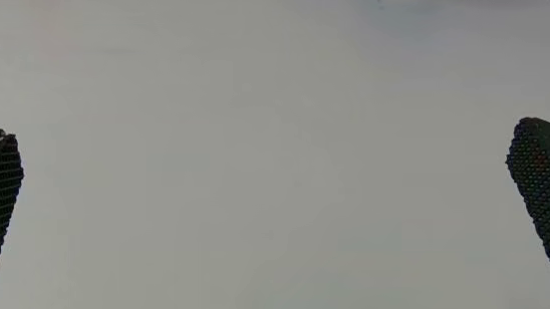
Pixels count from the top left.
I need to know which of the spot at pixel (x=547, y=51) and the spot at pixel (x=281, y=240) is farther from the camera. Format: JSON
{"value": "spot at pixel (x=547, y=51)"}
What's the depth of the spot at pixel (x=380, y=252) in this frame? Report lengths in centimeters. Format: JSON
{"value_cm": 29.6}
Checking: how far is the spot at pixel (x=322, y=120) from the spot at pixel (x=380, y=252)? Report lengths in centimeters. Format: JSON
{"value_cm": 10.5}
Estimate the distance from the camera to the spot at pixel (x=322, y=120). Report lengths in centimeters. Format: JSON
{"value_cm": 37.7}
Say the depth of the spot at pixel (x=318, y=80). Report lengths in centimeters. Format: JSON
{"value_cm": 41.0}
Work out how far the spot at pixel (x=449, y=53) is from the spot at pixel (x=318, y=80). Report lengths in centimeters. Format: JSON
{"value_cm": 9.7}
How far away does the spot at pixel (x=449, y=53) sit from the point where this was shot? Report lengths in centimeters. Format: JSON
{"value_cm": 44.5}
